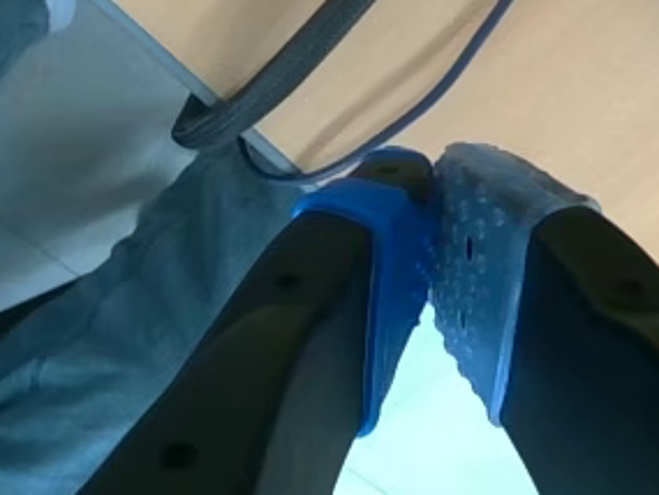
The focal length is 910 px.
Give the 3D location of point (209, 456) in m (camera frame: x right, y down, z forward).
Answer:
(-0.009, 0.016, 0.070)

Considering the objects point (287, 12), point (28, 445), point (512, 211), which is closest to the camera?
point (512, 211)

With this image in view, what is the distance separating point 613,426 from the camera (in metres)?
0.089

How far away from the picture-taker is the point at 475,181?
0.387 feet

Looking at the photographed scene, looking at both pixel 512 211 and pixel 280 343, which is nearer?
pixel 280 343

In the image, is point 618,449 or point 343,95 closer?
point 618,449

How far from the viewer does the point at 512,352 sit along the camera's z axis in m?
0.112

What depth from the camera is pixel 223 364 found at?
0.080m

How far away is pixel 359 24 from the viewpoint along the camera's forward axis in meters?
0.375

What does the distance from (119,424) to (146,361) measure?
59mm

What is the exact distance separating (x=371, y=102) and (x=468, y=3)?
6.0 cm

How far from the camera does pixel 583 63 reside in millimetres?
393

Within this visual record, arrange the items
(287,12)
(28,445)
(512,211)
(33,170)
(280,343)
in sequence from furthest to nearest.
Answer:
(33,170) > (28,445) > (287,12) > (512,211) > (280,343)

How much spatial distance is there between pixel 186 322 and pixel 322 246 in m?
0.771

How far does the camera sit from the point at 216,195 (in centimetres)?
100.4

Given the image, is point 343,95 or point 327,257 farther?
point 343,95

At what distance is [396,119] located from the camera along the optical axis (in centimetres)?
40.2

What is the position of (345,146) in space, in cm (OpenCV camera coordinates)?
(0.7, -4.6, 40.9)

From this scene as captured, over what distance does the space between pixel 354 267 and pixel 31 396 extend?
2.591 feet

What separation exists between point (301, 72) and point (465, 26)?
7.5cm

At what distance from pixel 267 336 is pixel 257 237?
0.883 m

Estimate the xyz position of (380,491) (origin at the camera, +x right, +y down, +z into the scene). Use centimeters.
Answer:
(9.0, 42.2, 163.6)

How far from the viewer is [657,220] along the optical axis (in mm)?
442
